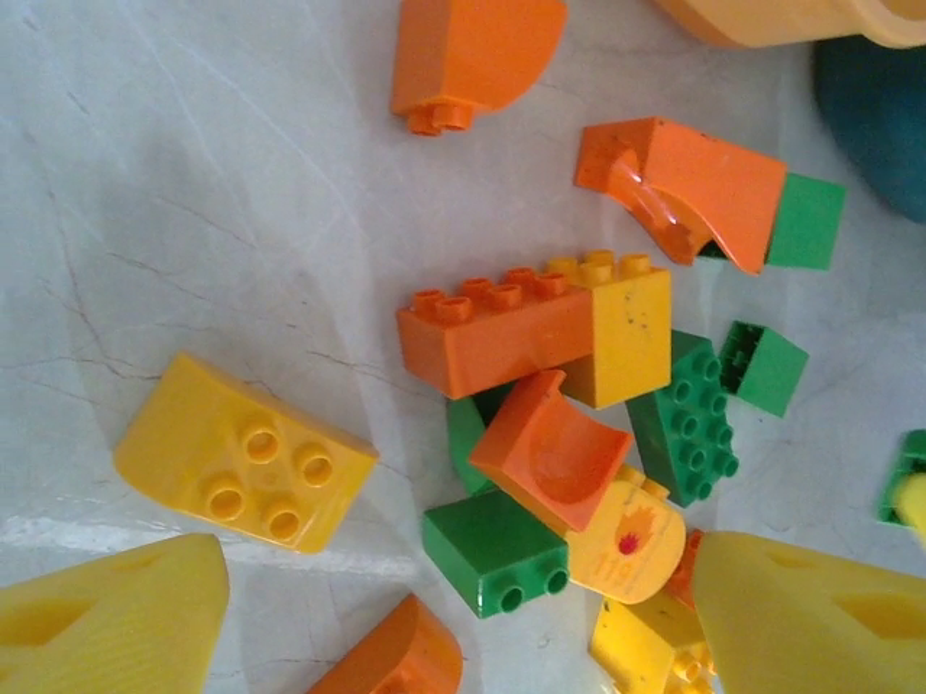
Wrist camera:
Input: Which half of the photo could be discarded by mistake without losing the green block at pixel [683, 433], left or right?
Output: left
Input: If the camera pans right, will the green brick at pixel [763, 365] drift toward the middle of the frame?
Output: yes
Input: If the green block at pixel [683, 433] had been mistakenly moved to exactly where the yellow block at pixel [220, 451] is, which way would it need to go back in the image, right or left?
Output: right
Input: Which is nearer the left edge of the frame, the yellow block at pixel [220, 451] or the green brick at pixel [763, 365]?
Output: the yellow block
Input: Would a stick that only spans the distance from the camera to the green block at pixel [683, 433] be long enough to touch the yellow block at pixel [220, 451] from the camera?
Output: yes
